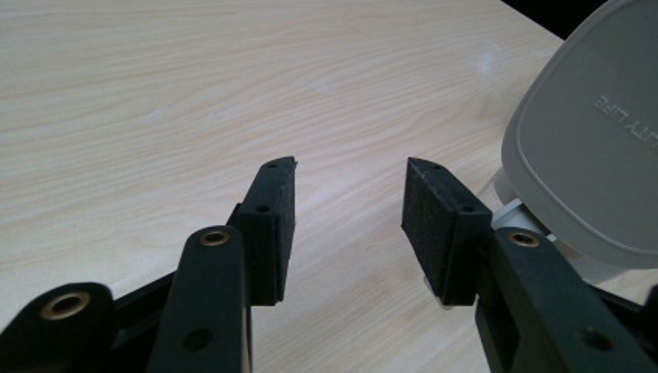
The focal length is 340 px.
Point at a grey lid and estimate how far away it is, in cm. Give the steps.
Pixel: (581, 135)
Edges: (580, 25), (580, 252)
Span in pixels = 252 - 25 = 227 px
Actual span ≈ 8.2 cm
Distance from the camera = focal length × actual span / span in pixels = 340 × 8.2 / 227 = 12.3 cm
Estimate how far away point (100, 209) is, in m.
0.21
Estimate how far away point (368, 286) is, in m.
0.21
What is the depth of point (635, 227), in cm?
11.1
